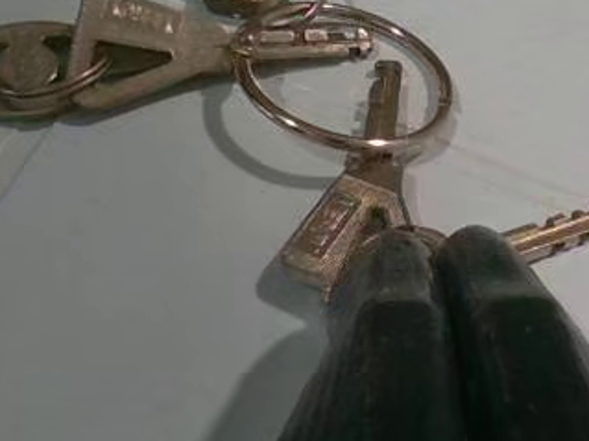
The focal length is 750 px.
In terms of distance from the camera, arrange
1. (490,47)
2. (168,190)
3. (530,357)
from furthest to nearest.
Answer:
(490,47)
(168,190)
(530,357)

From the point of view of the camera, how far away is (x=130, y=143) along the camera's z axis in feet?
0.422

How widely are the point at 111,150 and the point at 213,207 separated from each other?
0.021 metres

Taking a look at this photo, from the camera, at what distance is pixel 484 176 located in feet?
0.419

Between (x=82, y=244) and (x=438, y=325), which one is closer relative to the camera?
(x=438, y=325)

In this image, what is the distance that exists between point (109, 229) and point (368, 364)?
2.44 inches

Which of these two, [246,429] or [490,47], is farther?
[490,47]

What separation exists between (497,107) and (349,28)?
33 millimetres

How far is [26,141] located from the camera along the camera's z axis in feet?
0.421

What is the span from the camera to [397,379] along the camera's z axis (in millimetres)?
66

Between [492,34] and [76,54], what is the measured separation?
0.262 feet

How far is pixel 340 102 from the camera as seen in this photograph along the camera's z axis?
136 mm

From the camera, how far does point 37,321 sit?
0.364ft

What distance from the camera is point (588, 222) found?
0.405 ft

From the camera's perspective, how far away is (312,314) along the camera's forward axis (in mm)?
112

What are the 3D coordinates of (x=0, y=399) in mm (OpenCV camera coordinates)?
(-39, 24, 104)

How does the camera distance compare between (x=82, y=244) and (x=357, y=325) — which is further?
(x=82, y=244)

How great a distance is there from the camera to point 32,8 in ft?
0.474

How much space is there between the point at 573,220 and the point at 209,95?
67 millimetres

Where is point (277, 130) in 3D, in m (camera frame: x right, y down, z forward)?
(-0.003, -0.016, 0.131)

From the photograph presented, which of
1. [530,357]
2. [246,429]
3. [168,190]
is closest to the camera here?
[530,357]

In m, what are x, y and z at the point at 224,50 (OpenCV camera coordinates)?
(-0.013, -0.031, 0.140)
